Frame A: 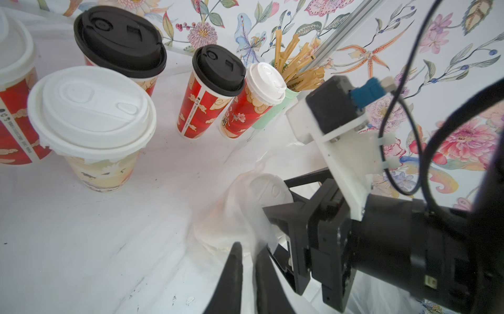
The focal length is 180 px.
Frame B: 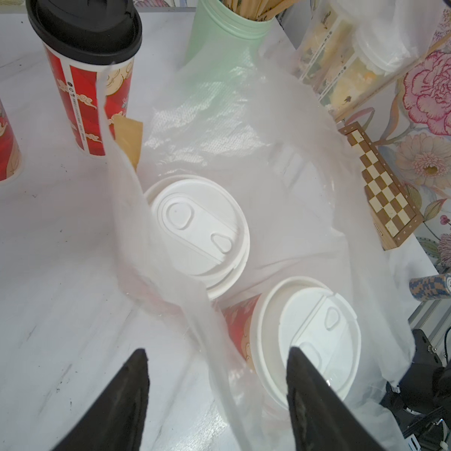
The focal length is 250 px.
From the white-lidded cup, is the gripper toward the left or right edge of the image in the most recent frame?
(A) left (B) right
(A) left
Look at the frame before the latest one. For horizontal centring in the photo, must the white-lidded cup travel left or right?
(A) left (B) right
(B) right
